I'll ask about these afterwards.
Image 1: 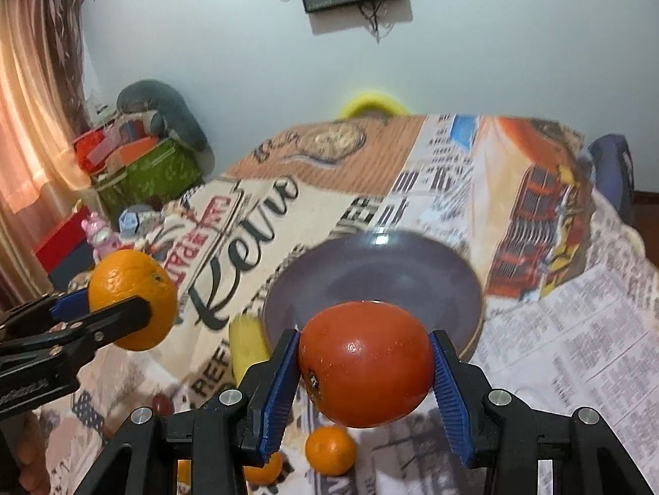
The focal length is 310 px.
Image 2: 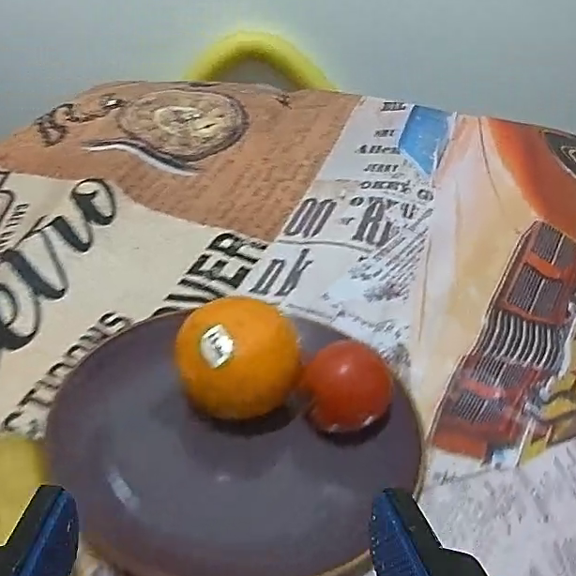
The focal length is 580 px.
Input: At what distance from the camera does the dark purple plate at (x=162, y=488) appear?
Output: In camera coordinates, the dark purple plate at (x=162, y=488) has a depth of 28.2 cm.
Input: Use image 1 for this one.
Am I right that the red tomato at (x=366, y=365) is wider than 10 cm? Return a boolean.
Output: False
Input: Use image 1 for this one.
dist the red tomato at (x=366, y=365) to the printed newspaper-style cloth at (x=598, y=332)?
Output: The distance of the red tomato at (x=366, y=365) from the printed newspaper-style cloth at (x=598, y=332) is about 23.4 cm.
